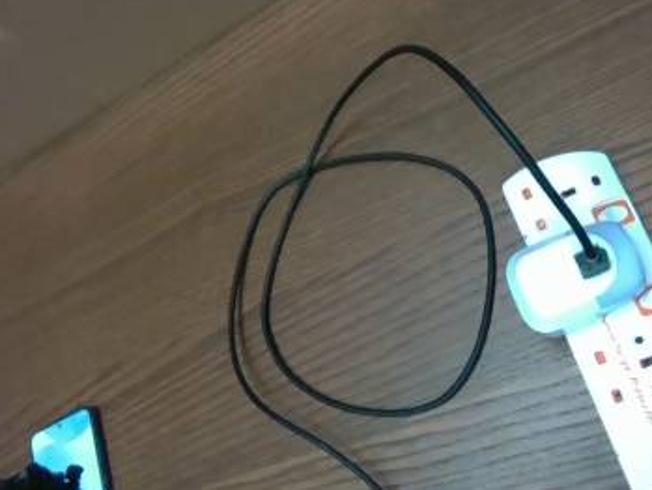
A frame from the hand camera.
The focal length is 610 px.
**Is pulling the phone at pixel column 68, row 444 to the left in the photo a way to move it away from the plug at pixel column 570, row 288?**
yes

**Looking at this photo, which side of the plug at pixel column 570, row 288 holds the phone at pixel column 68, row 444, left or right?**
left

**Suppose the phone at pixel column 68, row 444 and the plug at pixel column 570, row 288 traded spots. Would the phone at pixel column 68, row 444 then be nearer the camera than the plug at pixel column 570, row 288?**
yes

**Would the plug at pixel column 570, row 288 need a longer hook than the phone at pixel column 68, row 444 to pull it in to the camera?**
no

